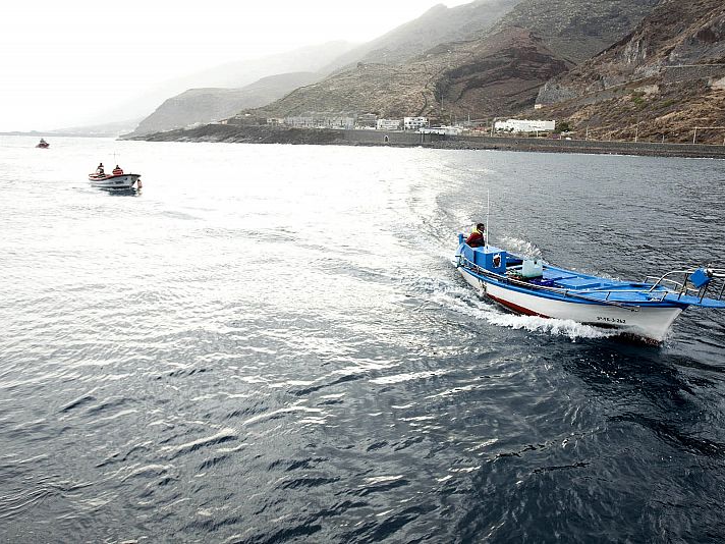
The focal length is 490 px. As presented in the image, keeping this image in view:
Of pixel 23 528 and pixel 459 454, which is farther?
pixel 459 454

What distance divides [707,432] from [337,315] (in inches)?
613

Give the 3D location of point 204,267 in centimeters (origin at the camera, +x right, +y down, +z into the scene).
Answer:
(-1052, -30, 3313)

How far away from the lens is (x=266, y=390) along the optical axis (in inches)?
688

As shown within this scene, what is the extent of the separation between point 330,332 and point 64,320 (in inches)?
501

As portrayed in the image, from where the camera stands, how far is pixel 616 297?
67.2ft

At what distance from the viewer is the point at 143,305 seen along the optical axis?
2601 cm

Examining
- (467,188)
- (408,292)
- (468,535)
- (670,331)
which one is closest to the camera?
(468,535)

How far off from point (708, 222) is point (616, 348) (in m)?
35.6

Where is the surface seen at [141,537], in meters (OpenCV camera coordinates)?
(-4.90, 5.88, 11.06)

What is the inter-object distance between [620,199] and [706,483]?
184ft

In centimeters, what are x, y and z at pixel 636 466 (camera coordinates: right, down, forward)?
(758, 535, 1345)

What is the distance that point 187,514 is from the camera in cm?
1176

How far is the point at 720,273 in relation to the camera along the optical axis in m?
16.9

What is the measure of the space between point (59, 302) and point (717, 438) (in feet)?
95.6

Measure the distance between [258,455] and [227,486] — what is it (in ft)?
4.53

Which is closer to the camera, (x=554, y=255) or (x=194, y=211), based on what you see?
(x=554, y=255)

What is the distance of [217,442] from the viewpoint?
14547mm

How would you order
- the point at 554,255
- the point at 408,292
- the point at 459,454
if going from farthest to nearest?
the point at 554,255, the point at 408,292, the point at 459,454

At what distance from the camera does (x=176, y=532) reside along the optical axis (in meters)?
11.2

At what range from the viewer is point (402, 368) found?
754 inches

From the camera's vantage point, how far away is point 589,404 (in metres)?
16.5

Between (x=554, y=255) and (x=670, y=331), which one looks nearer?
(x=670, y=331)
